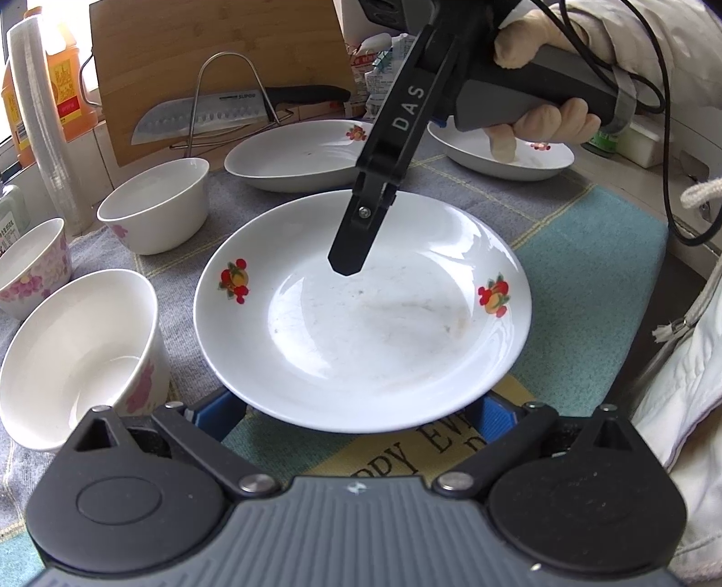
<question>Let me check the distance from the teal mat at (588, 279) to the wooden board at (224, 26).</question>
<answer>19.5 inches.</answer>
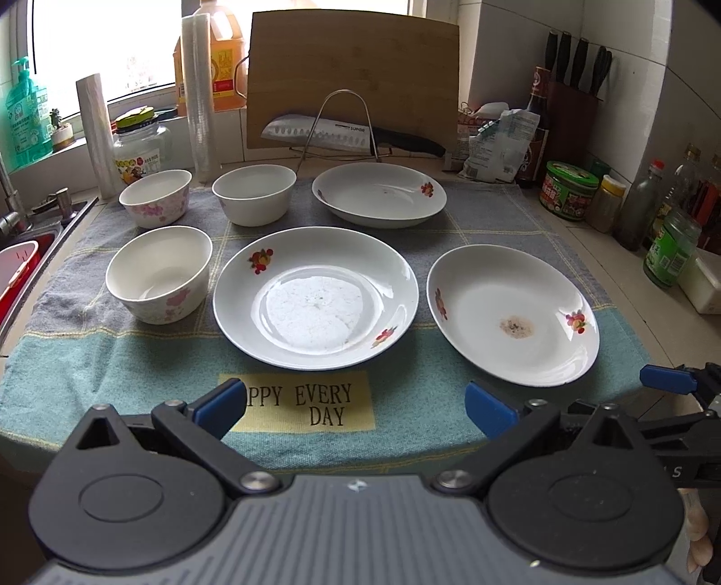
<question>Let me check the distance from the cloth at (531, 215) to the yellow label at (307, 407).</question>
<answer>17.9 inches.</answer>
